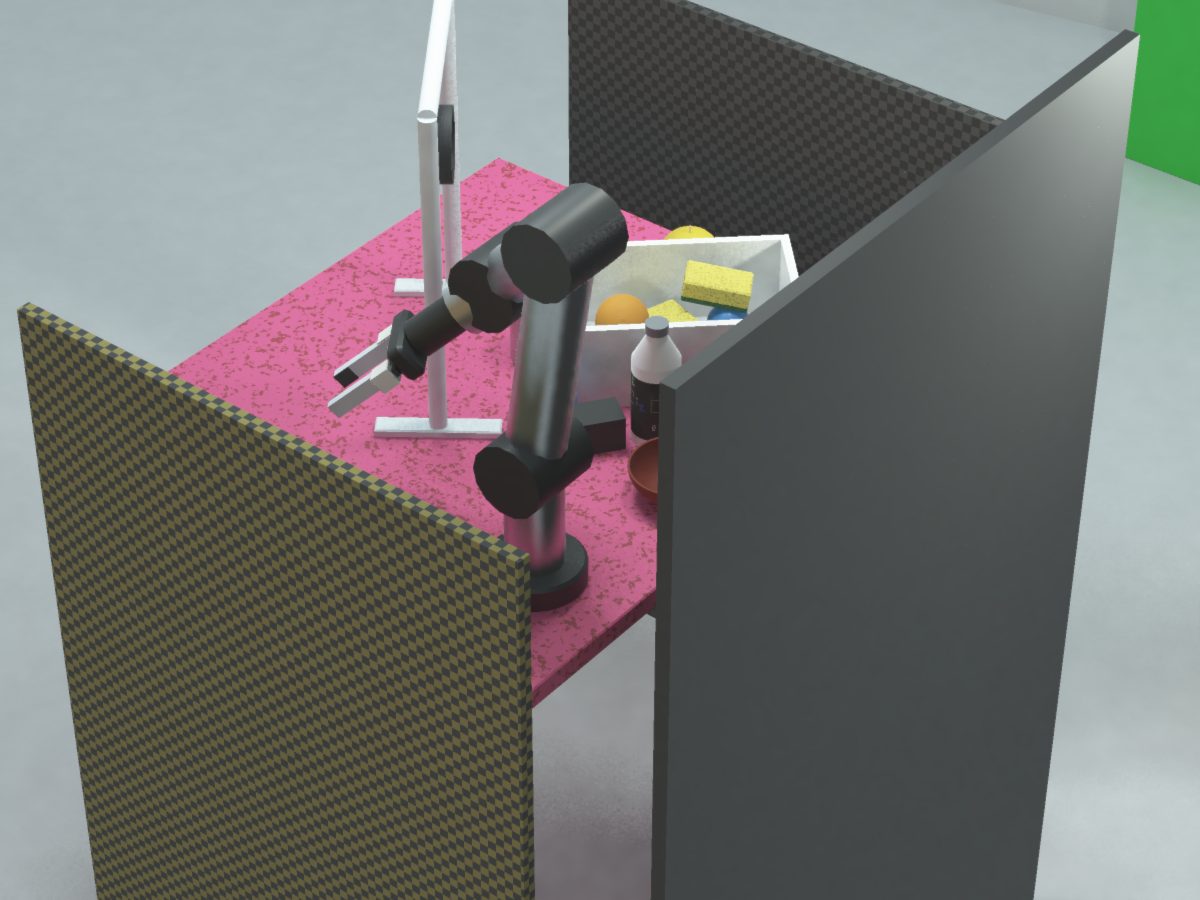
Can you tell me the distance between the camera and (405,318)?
364.7cm

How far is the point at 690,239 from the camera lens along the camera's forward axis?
4.008 m

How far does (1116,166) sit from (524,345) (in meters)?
0.801

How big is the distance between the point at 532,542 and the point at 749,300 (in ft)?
1.850

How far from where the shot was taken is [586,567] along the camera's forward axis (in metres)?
3.607

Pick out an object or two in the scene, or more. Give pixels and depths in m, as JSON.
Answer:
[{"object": "bottle", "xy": [647, 375], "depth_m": 3.773}, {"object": "sponge", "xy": [717, 286], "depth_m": 3.945}]

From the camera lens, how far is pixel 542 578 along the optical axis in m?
3.584

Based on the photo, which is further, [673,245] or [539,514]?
[673,245]

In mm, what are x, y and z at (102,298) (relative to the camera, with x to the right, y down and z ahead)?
(-926, -282, 5699)

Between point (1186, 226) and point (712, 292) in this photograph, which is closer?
point (712, 292)

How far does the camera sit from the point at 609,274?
13.187ft

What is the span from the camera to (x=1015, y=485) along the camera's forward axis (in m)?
3.815

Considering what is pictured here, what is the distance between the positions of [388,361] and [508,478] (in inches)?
9.44

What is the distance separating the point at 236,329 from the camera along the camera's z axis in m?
4.051

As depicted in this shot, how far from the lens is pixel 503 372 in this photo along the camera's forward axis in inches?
156.47

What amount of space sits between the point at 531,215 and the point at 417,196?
2.724 m

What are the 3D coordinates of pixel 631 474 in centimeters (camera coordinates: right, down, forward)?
(3.8, 3.0, 373.3)

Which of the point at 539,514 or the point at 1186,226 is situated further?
the point at 1186,226
